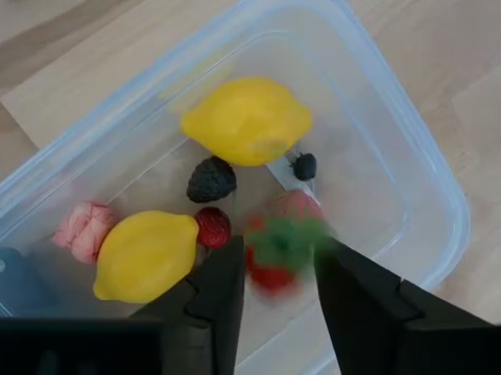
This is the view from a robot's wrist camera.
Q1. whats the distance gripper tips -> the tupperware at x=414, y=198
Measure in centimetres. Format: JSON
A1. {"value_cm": 15.4}

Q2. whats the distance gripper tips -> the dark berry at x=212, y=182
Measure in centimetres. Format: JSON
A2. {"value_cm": 7.4}

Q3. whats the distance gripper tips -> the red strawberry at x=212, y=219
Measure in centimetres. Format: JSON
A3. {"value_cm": 7.5}

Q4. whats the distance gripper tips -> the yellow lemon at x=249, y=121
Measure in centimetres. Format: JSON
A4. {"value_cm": 6.9}

